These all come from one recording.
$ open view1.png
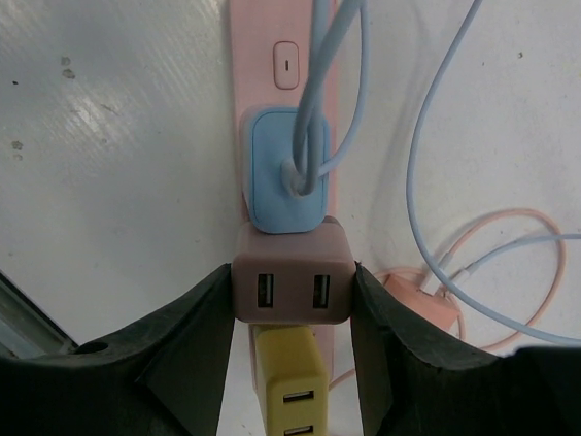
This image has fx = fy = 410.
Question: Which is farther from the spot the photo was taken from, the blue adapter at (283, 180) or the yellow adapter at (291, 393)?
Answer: The yellow adapter

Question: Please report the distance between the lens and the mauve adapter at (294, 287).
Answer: Approx. 12.9cm

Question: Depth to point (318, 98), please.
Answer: Approx. 8.0cm

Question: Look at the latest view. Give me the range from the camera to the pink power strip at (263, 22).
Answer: Approx. 16.0cm

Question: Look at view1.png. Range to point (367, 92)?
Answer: Approx. 20.3cm

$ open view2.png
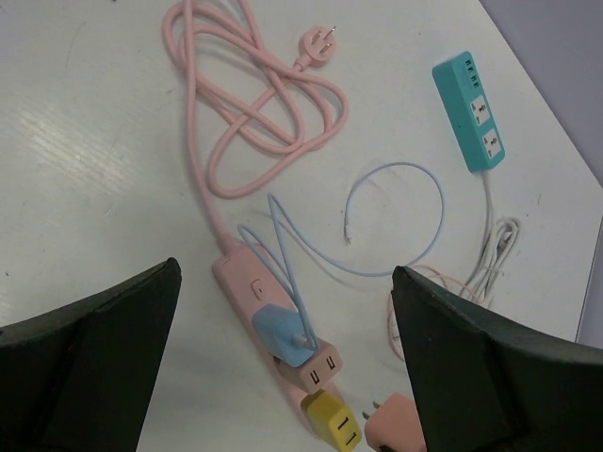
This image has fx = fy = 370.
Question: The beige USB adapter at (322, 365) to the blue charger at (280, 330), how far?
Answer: Approx. 5.0cm

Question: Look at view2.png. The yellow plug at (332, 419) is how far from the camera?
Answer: Approx. 30.6cm

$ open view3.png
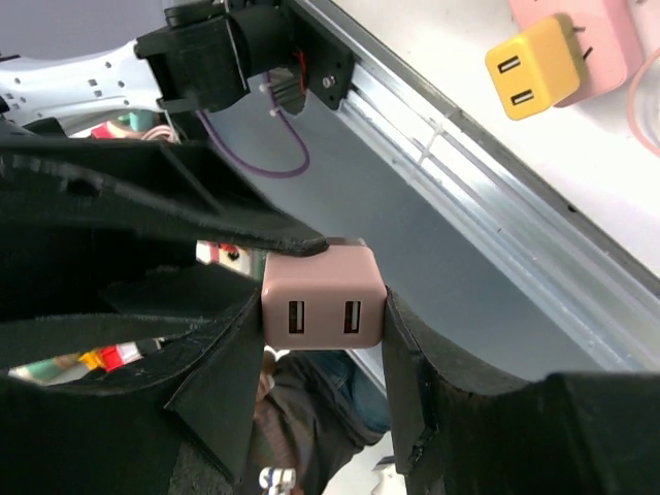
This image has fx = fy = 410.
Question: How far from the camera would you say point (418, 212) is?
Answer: Approx. 43.1cm

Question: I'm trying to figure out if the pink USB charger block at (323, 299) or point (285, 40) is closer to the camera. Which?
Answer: The pink USB charger block at (323, 299)

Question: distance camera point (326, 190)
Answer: Approx. 54.5cm

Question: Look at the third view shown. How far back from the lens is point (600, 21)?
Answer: Approx. 20.4cm

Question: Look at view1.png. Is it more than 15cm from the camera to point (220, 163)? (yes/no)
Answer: Yes

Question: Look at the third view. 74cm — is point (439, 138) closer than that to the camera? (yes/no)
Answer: Yes

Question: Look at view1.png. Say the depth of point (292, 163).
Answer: Approx. 12.9cm

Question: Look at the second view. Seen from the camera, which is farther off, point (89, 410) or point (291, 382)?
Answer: Point (291, 382)

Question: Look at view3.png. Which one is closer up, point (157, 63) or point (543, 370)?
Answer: Point (157, 63)

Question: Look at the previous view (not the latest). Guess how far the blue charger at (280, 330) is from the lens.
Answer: Approx. 28.5cm

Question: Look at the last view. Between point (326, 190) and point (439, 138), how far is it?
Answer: Approx. 21.7cm

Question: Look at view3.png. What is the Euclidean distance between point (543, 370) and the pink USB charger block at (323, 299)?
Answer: Approx. 37.0cm

